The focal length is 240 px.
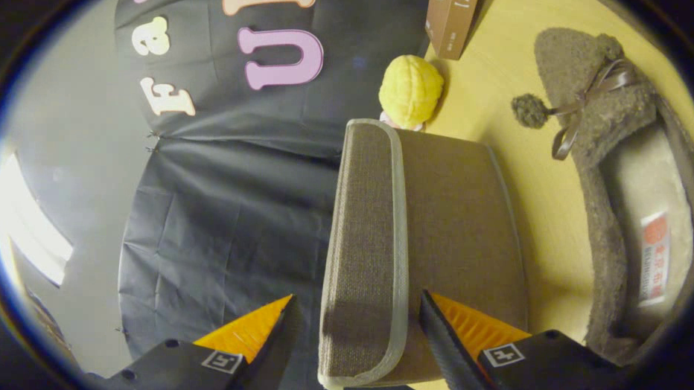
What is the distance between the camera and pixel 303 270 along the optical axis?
36.91 inches

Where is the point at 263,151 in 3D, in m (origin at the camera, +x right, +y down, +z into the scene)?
(-0.403, -0.241, 1.111)

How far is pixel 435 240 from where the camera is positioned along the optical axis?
0.164 metres

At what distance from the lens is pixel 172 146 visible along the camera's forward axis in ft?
3.900

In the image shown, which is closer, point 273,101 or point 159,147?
point 273,101

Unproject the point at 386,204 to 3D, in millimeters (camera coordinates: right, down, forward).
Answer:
(28, 7, 171)

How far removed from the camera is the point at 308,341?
80.1cm

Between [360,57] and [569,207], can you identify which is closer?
[569,207]

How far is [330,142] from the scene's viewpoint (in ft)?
3.457

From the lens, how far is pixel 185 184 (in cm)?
110.6

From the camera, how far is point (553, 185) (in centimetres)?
15.3

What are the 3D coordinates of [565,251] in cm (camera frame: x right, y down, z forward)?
(17.2, 4.9, 13.0)

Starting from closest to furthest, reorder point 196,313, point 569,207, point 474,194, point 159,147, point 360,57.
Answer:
1. point 569,207
2. point 474,194
3. point 360,57
4. point 196,313
5. point 159,147

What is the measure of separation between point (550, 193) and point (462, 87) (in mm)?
259

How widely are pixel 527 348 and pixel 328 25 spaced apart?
84.7 centimetres

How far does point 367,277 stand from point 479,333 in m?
0.076

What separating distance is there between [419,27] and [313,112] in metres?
0.553

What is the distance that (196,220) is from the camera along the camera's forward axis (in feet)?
3.370

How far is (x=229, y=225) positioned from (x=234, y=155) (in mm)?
390

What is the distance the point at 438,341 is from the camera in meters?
0.096

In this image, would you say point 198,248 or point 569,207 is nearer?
point 569,207

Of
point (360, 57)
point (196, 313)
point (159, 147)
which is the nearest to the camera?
point (360, 57)

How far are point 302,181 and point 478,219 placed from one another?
940 mm
